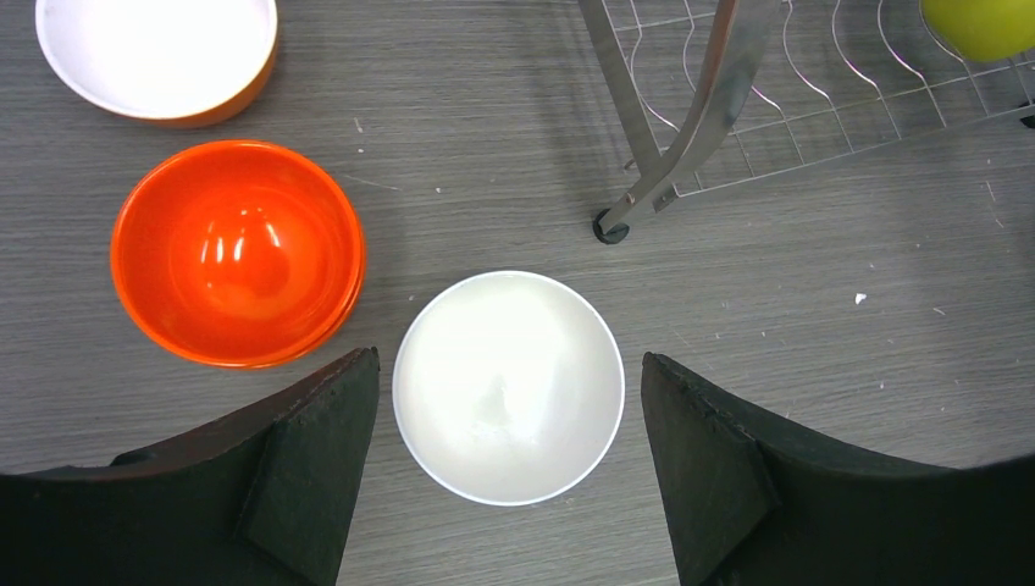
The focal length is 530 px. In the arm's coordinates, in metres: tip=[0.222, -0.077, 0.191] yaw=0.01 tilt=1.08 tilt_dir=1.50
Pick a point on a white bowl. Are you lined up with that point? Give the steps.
White bowl: pixel (508, 386)
Going straight down, the gripper lands at: (470, 381)
Offset right in the picture ~ 0.022 m
Offset up in the picture ~ -0.002 m
Picture right, in the arm's axes = (cos(yaw), sin(yaw)) = (cos(0.01), sin(0.01)) = (1.000, 0.010)
Picture up, in the arm's axes = (-sin(yaw), cos(yaw)) = (-0.010, 1.000)
Move = offset right * picture right + offset up * picture up = 0.022 * (1.000, 0.010) + (-0.002) * (-0.010, 1.000) = (0.022, -0.002) m
Target = tip + move = (0.222, -0.077) + (0.022, -0.002) = (0.244, -0.079) m
Length of the move = sqrt(0.022**2 + (-0.002)**2) = 0.022 m
Lined up (within 0.02 m)? 0.022 >= 0.02, so no
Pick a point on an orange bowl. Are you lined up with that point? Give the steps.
Orange bowl: pixel (237, 250)
Going straight down, the gripper lands at: (470, 381)
Offset right in the picture ~ -0.125 m
Offset up in the picture ~ 0.066 m
Picture right, in the arm's axes = (cos(yaw), sin(yaw)) = (cos(0.01), sin(0.01)) = (1.000, 0.010)
Picture up, in the arm's axes = (-sin(yaw), cos(yaw)) = (-0.010, 1.000)
Move = offset right * picture right + offset up * picture up = -0.125 * (1.000, 0.010) + 0.066 * (-0.010, 1.000) = (-0.126, 0.065) m
Target = tip + move = (0.222, -0.077) + (-0.126, 0.065) = (0.096, -0.012) m
Length of the move = sqrt((-0.126)**2 + 0.065**2) = 0.142 m
Lined up (within 0.02 m)? 0.142 >= 0.02, so no
